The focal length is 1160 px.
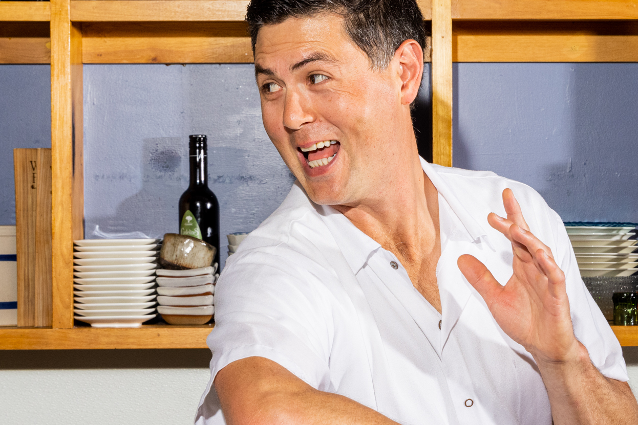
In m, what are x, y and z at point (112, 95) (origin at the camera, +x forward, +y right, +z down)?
(2.32, -0.41, -0.23)

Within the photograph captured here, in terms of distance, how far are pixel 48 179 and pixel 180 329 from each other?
0.36 meters

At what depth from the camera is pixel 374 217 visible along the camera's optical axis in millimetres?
1586

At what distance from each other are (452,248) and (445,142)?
49cm

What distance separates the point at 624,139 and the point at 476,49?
34 centimetres

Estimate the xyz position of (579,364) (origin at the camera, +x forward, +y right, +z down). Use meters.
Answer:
(1.34, 0.30, 0.18)

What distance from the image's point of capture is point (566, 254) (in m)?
1.63

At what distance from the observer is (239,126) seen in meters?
2.31

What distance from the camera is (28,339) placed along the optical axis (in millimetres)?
2059

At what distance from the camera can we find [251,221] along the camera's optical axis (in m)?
2.31

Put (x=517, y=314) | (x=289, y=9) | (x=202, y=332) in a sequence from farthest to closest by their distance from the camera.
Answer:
(x=202, y=332)
(x=289, y=9)
(x=517, y=314)

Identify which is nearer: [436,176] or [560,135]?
[436,176]

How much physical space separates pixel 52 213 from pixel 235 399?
0.91 m

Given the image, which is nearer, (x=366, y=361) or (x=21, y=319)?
(x=366, y=361)

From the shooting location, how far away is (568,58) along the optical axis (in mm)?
2271

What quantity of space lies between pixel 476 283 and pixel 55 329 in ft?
3.34

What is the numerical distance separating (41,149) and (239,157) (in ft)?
1.31

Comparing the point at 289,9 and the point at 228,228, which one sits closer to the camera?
the point at 289,9

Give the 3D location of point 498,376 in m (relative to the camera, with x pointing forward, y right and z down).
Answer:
(1.52, 0.24, 0.22)

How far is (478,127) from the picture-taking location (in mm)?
2295

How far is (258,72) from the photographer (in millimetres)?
1578

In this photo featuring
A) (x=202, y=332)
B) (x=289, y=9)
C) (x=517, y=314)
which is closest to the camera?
(x=517, y=314)

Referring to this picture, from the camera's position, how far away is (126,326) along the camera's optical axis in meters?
2.05
